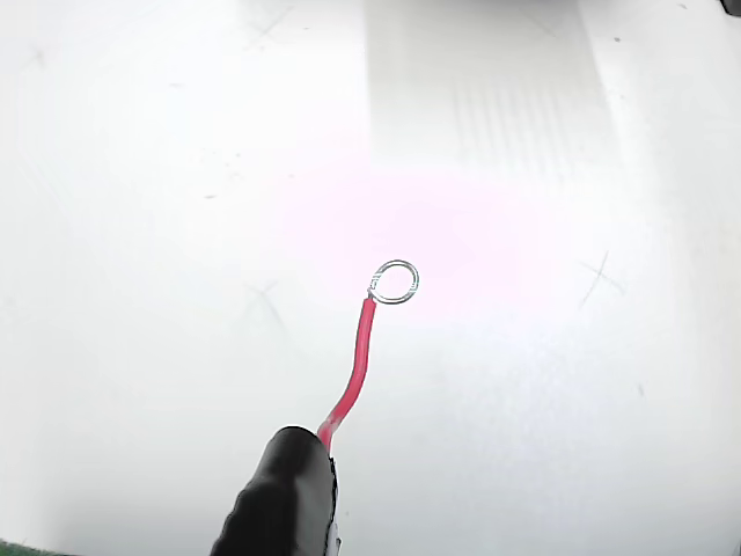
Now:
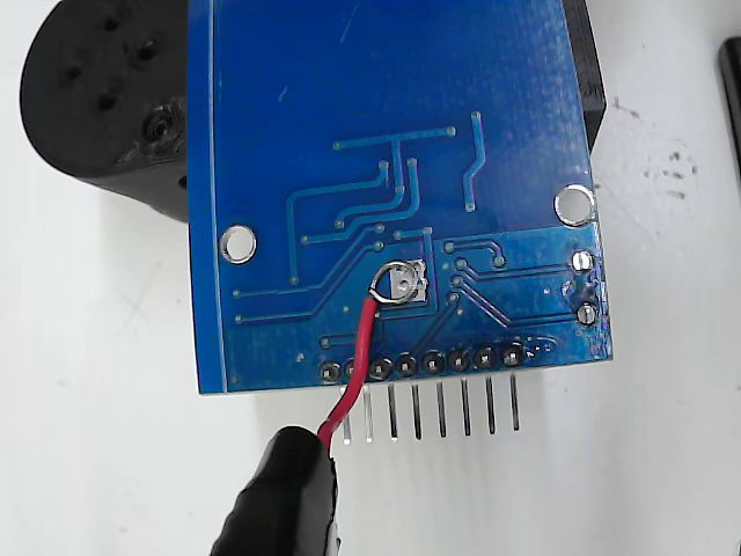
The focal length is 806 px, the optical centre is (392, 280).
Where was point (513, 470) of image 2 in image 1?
[585, 146]
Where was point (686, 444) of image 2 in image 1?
[715, 146]
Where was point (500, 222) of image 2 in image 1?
out of view
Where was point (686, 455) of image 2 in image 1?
[717, 153]
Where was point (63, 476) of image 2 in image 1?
[155, 155]
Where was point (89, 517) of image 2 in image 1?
[175, 187]
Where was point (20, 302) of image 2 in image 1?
[148, 33]
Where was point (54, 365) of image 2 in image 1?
[173, 72]
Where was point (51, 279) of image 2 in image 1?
[185, 18]
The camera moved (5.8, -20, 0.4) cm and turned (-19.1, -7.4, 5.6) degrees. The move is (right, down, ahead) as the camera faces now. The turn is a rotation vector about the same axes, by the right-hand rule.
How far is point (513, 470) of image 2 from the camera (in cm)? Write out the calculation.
In image 1: (585, 146)
Lens distortion: too large to triangulate
Estimated depth ≈ 23.2 cm
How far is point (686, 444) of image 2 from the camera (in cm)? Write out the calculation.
In image 1: (715, 146)
Lens distortion: too large to triangulate
Estimated depth ≈ 22.4 cm
